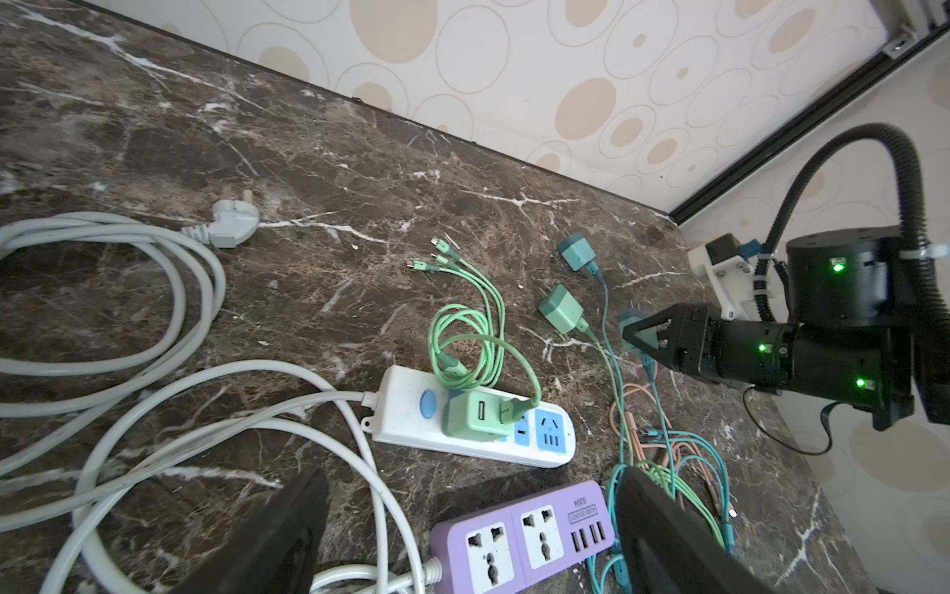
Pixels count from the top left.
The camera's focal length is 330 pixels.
<question>how far do I still have to push forward to be even with the white power strip at x=401, y=421
[centimeters] Use a full sentence.</question>
<answer>The fingertips would draw even with the white power strip at x=401, y=421 after a forward move of 12.4 centimeters.</answer>
<question>Robot, is the green adapter at x=478, y=416 under 10 centimeters from your finger tips?</question>
<answer>no</answer>
<question>Tell me whether the purple power strip at x=513, y=552 is above or below the gripper axis in the wrist view, and how far. [centimeters] Use a full sentence.</question>
<answer>In the eye-in-hand camera, the up/down gap between the gripper's aim and the purple power strip at x=513, y=552 is 18.0 centimeters down.</answer>
